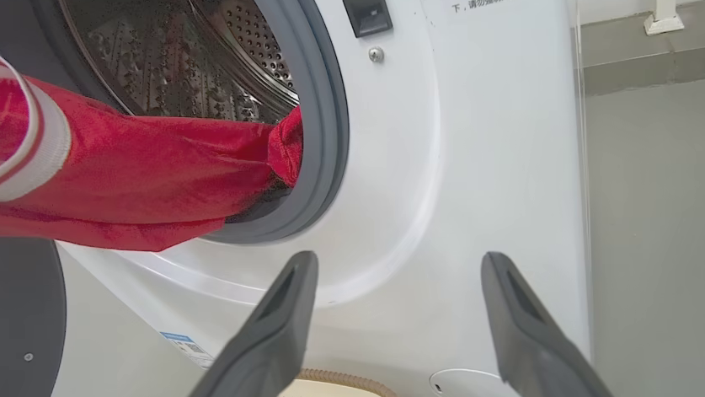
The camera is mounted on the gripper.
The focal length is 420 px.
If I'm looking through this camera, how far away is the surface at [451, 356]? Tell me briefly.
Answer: Depth: 366 millimeters.
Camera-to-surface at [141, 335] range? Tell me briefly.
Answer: Roughly 823 millimeters.
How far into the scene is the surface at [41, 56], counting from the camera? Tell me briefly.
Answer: Maybe 370 millimeters.
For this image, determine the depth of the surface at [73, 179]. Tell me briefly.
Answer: About 240 millimeters from the camera.
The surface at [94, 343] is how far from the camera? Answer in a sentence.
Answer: The depth is 868 millimeters.
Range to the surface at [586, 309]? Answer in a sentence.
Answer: I'd estimate 265 millimeters.
